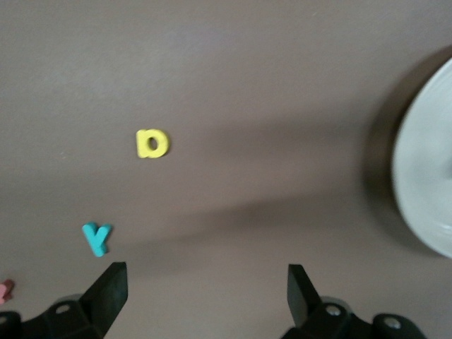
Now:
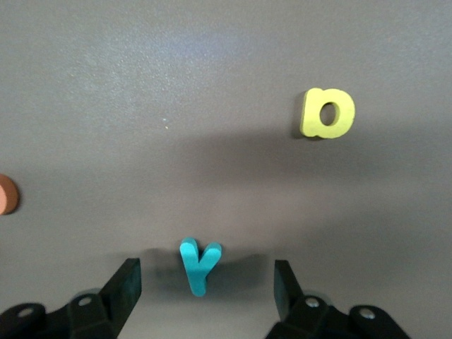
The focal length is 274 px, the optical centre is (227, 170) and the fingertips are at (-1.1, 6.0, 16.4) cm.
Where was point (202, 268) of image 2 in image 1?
[97, 239]
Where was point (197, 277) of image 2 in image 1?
[96, 245]
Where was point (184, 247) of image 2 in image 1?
[85, 228]
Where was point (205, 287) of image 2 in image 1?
[102, 250]
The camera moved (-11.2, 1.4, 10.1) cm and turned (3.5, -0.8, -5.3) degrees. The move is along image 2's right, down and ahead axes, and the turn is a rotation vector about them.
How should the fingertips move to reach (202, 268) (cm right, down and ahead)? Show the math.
Same point in image 1: (97, 239)
Lens distortion: small
Without the rotation = (97, 239) rotated by (-3.5, 0.8, 5.3) degrees = (93, 244)
Parallax in x = 93 - 202 = -109 px
Pixels from centre = 93 - 227 = -134 px
Depth = (focal length · move right - pixels from centre · move ahead) / parallax = (274 · (-11.2) - (-134) · 10.1) / (-109) = (-3068.8 - (-1353.4)) / (-109) = -1715.4 / (-109) = 15.7 cm
Right of the camera = (x - centre x) · depth / focal length = (202 - 227) · 15.7 / 274 = -1.4 cm
Down from the camera = (y - centre y) · depth / focal length = (268 - 170) · 15.7 / 274 = 5.6 cm
From the fingertips = (right, down, depth) - fingertips = (-1.4, 5.6, 15.7) - (-1.1, 6.0, 16.4) = (-0.3, -0.4, -0.7) cm
Would closing now pinch that exact spot? yes
